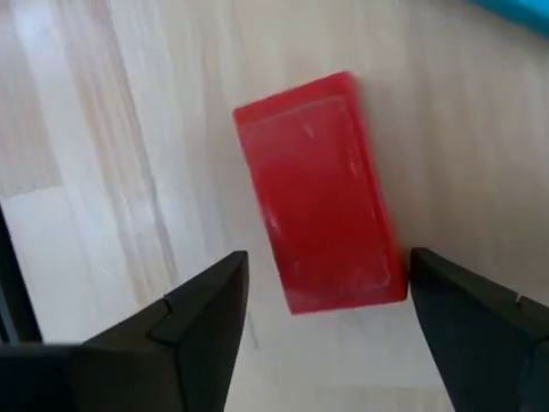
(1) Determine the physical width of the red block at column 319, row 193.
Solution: 3.1cm
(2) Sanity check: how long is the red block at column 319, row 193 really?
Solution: 5.7cm
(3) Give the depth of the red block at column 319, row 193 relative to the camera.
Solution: 9.1cm
